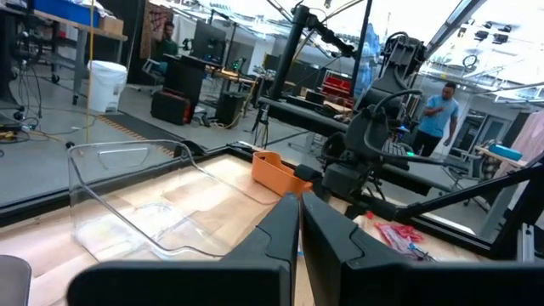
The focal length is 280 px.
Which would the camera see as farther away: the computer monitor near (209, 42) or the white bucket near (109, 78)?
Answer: computer monitor
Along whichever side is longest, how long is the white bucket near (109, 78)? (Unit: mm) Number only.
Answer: 646
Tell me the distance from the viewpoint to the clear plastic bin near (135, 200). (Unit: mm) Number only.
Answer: 447
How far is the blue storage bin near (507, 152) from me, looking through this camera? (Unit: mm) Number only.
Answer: 2736
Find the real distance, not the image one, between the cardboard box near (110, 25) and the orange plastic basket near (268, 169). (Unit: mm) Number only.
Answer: 3902
